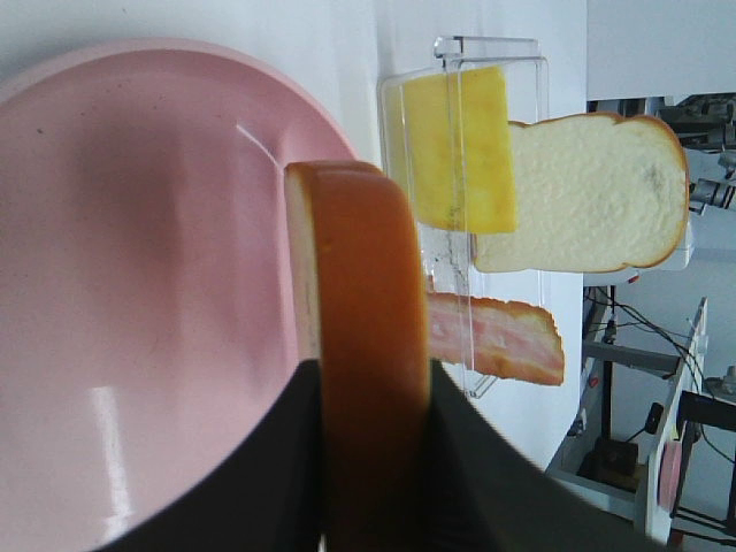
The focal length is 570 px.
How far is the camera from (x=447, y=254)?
310mm

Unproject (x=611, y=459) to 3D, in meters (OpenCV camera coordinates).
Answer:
(1.501, 1.275, 3.503)

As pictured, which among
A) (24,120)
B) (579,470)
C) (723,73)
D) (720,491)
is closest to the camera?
(24,120)

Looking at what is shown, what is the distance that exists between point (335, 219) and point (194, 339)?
0.14 m

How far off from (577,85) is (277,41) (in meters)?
0.45

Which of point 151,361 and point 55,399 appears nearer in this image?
point 55,399

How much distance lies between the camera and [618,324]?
3.06 m

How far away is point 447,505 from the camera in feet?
0.27

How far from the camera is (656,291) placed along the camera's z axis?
9.871 ft

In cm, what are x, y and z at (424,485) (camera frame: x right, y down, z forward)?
(1.0, 3.8, 9.3)

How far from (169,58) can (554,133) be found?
10.36 inches

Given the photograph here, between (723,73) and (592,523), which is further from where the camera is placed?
(723,73)

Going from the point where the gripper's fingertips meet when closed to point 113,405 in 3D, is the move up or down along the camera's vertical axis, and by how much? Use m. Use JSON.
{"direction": "down", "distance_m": 0.020}

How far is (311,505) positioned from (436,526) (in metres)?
0.02

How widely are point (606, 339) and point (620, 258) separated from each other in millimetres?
2956

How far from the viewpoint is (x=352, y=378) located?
0.09 meters

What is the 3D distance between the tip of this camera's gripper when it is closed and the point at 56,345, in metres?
0.11

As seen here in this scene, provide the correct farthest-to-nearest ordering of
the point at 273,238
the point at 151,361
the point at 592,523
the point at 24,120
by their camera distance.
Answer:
the point at 273,238 → the point at 151,361 → the point at 24,120 → the point at 592,523

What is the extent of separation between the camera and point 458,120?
0.28 meters

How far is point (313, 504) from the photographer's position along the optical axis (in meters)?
0.09

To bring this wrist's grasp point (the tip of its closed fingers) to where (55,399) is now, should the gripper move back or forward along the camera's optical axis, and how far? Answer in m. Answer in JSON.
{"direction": "forward", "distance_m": 0.056}

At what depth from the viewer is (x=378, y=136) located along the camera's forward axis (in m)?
0.32

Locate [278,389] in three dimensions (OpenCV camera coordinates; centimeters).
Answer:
(-3.9, 6.3, 25.7)

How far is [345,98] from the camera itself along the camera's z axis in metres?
0.29

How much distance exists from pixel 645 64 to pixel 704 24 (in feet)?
0.20

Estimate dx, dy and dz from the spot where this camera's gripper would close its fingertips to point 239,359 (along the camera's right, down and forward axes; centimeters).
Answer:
(-5.3, 1.4, 11.7)

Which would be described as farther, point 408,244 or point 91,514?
point 91,514
